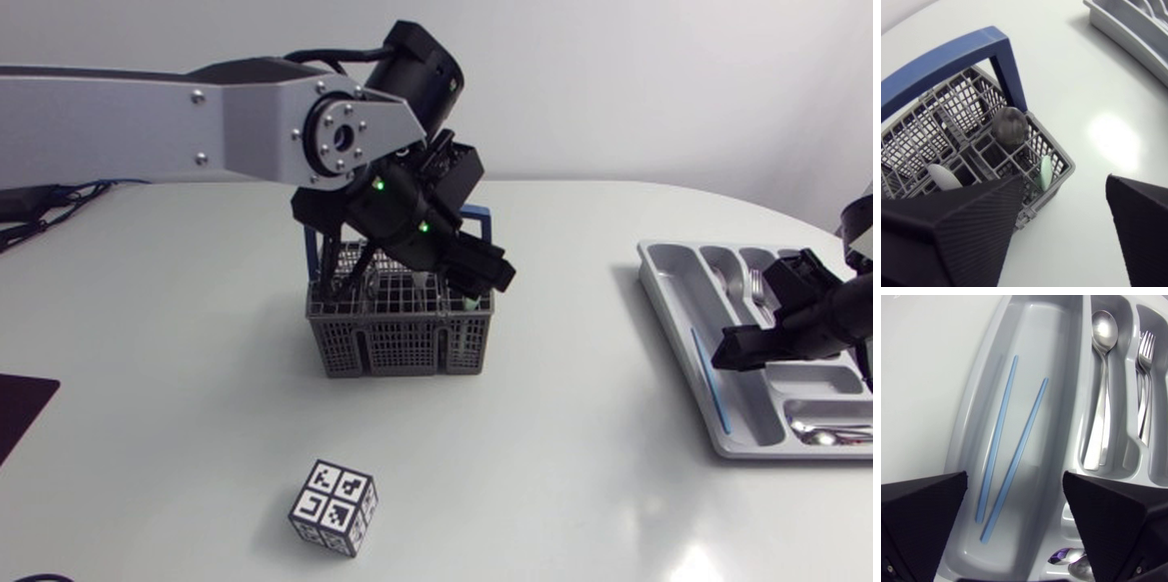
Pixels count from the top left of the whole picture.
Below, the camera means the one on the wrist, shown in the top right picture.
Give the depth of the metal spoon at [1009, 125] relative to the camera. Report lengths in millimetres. 164 mm.
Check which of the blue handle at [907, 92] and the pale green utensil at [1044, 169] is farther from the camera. The pale green utensil.
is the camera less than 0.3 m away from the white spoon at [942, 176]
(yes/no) Yes.
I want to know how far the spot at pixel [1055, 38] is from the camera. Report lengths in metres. 0.383 m.
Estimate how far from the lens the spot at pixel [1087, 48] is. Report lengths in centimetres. 37.2 cm.
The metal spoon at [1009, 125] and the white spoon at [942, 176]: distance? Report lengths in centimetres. 6.2 cm.
